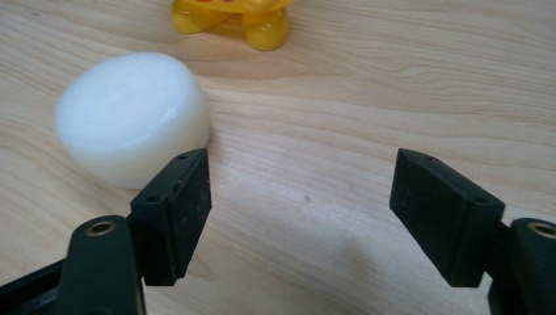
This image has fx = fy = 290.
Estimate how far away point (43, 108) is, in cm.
17.3
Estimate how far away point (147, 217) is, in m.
0.064
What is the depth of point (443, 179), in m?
0.073
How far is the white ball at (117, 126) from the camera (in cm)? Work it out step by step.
Real size ≈ 6.0 cm
Edges: (72, 156), (193, 77)
Size in the image = √((193 - 72)² + (156 - 77)²) = 145 px
Depth = focal length · real size / size in the image = 290 · 6.0 / 145 = 12.0 cm
